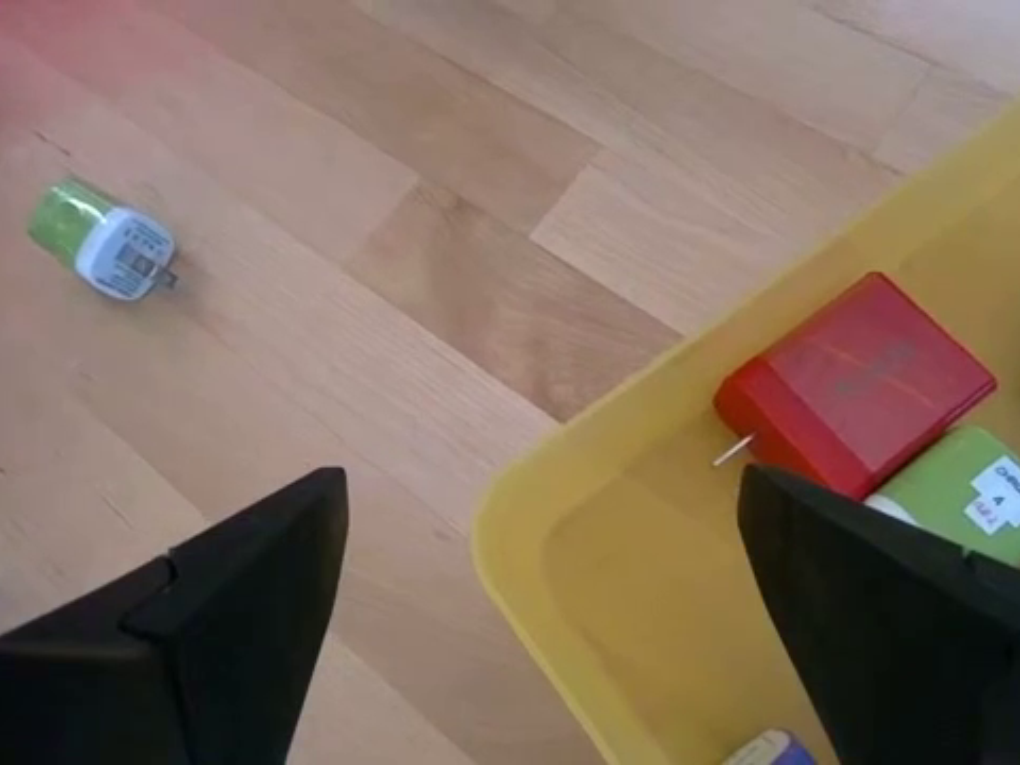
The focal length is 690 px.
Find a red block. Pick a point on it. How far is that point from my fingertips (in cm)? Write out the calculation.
Where the fingertips would meet: at (557, 502), depth ~ 10.9 cm
Red block: at (861, 385), depth ~ 18.3 cm
Forward = object depth - fingertip depth = 18.3 - 10.9 = 7.4 cm
Right of the fingertips ~ 8.8 cm
Down from the fingertips ~ -1.8 cm
Straight-line distance = sqrt(forward**2 + right**2 + down**2) = sqrt(7.4**2 + 8.8**2 + (-1.8)**2) = 11.6 cm
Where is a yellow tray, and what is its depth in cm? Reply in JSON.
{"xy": [610, 559], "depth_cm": 20.4}
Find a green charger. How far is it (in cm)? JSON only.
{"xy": [965, 491], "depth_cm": 16.8}
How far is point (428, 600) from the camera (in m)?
0.206
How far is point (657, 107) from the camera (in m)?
0.254
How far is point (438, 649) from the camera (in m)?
0.201
